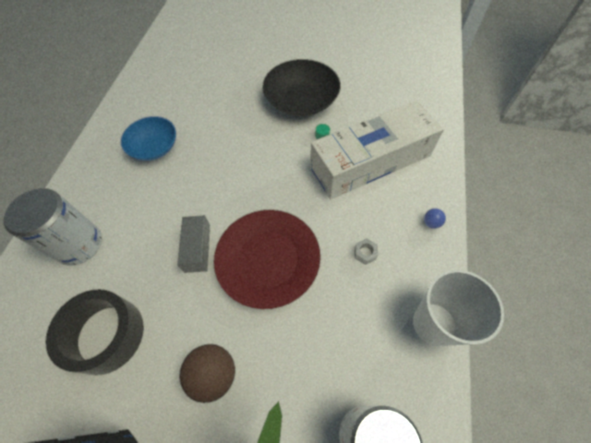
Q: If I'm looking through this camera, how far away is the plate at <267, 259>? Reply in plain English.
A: The plate at <267, 259> appears at a camera distance of 524 mm.
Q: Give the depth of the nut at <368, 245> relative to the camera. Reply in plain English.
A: In this image, the depth of the nut at <368, 245> is roughly 525 mm.
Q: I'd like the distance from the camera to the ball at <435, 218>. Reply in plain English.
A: From the look of it, the ball at <435, 218> is 522 mm from the camera.
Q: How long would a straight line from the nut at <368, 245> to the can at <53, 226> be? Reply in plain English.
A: The segment joining the nut at <368, 245> and the can at <53, 226> has a length of 433 mm.
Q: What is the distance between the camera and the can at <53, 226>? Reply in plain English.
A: The scene depth at the can at <53, 226> is 447 mm.
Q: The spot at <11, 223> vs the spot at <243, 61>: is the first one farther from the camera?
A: No.
